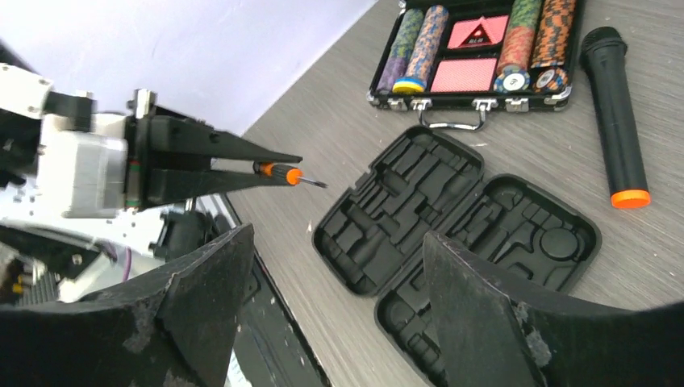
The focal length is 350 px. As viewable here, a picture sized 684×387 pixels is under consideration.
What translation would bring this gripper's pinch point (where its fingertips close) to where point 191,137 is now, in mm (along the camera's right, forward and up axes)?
(-100, 86, 56)

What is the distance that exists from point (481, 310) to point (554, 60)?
495 millimetres

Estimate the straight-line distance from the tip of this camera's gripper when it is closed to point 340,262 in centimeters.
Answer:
37.8

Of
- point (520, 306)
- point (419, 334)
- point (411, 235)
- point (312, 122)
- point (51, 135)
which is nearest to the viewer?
point (520, 306)

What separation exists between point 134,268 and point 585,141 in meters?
0.792

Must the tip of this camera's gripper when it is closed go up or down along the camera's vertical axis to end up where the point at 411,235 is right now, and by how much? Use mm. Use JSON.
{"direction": "down", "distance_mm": 37}

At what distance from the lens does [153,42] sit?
0.634 m

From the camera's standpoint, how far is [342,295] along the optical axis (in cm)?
50.4

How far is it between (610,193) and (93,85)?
81.6 cm

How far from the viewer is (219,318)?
0.110 m

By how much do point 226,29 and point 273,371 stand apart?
0.626 m

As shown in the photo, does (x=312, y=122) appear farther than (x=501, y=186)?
Yes

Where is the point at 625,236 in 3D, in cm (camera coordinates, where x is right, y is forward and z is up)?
(30.8, 37.8, -4.6)

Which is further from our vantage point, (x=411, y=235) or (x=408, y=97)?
(x=408, y=97)

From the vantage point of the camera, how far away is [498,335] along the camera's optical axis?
0.076m

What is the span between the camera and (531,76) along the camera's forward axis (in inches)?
19.28

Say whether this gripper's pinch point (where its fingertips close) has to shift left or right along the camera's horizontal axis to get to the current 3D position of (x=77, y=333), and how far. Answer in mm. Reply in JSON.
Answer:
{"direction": "left", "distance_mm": 37}

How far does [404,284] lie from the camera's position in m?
0.440

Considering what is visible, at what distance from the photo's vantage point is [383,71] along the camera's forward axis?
0.619 meters

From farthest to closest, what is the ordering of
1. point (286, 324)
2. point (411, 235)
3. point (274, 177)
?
point (286, 324) > point (411, 235) > point (274, 177)

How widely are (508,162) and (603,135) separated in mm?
109

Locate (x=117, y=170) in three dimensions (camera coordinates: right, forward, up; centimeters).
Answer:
(-11.6, 17.7, 1.2)

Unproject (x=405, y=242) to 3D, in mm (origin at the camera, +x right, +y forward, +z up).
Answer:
(82, 467, -63)

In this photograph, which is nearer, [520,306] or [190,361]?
[520,306]

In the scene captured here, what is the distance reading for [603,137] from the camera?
40.9 cm

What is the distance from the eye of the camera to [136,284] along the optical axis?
8.5 cm

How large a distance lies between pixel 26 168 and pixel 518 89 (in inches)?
21.28
